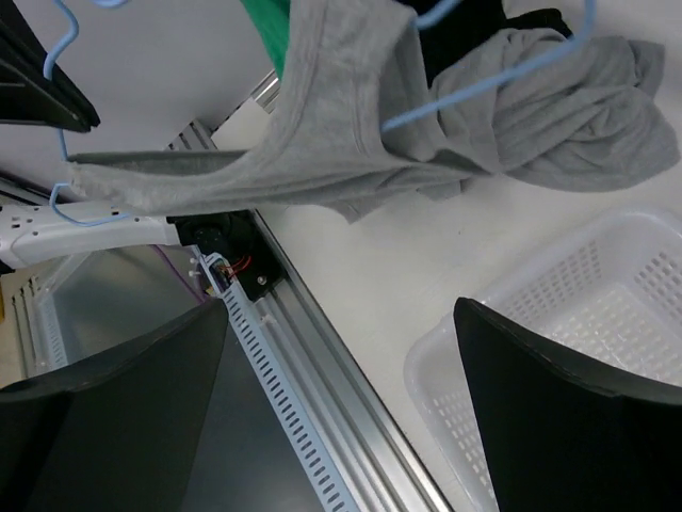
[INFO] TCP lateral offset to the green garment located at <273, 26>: left: 2.9 inches
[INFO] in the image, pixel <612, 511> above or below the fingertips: below
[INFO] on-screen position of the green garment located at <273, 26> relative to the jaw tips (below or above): above
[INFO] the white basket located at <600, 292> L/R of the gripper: right
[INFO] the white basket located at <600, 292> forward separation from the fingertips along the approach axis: 6.5 inches
